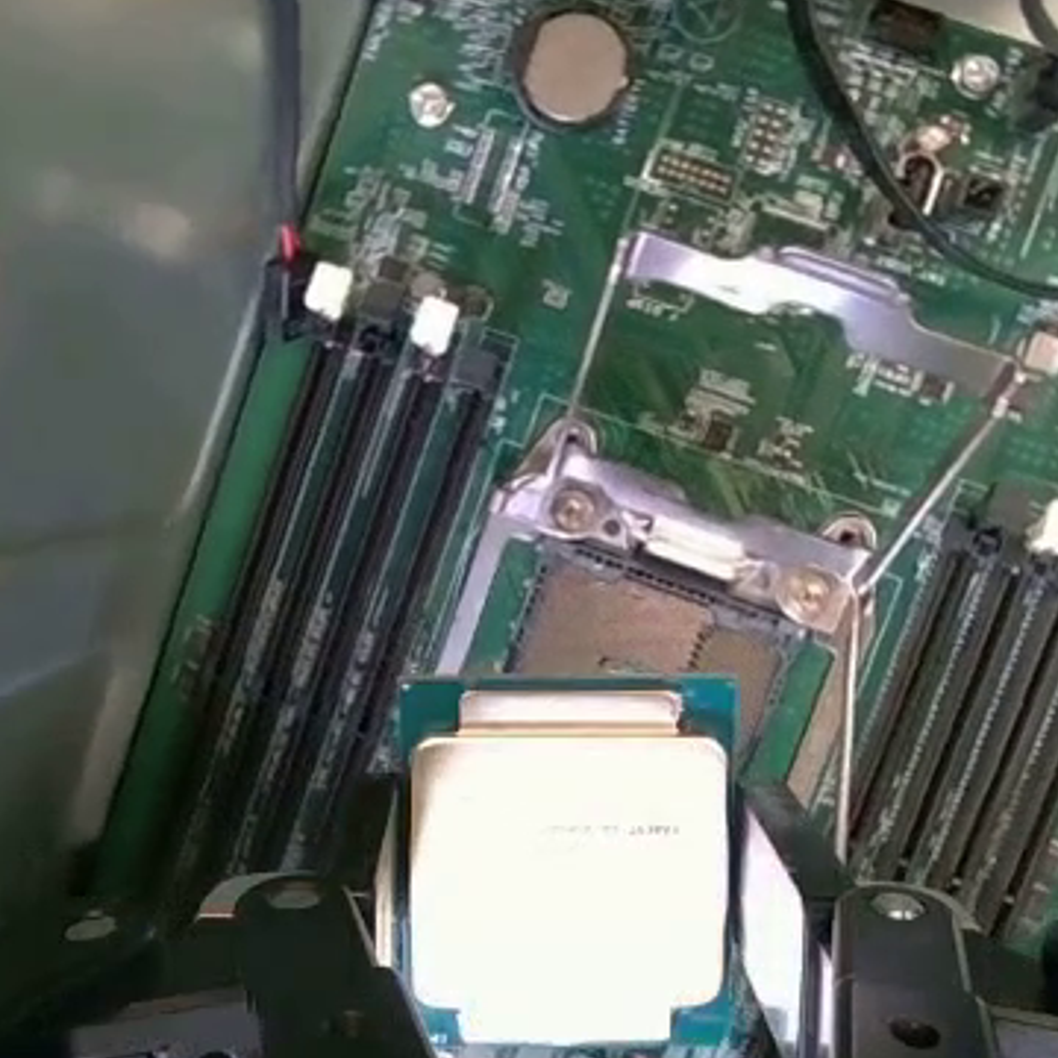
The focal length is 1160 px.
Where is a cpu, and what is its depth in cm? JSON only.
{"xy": [574, 871], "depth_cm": 13.6}
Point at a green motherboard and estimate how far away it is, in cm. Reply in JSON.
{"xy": [780, 124], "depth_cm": 21.7}
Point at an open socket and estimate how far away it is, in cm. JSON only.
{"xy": [650, 615], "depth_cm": 21.9}
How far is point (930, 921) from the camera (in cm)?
10.0
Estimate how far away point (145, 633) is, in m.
0.231
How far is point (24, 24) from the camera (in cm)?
12.1
